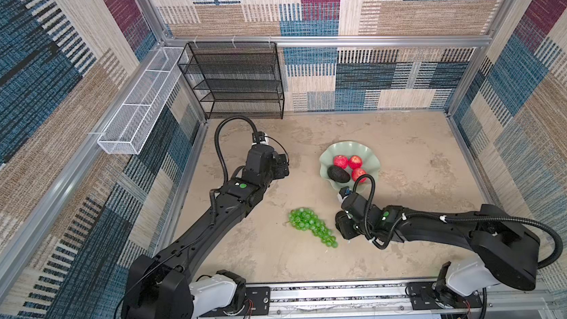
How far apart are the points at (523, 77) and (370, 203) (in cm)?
65.4
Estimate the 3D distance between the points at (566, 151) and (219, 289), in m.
0.938
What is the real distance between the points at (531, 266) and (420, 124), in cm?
81.6
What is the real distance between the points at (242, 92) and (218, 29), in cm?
30.1
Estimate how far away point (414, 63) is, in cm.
108.5
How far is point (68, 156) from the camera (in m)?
0.592
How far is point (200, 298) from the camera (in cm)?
50.8
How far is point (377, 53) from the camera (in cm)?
104.7
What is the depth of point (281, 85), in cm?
110.0
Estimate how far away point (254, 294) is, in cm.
75.6
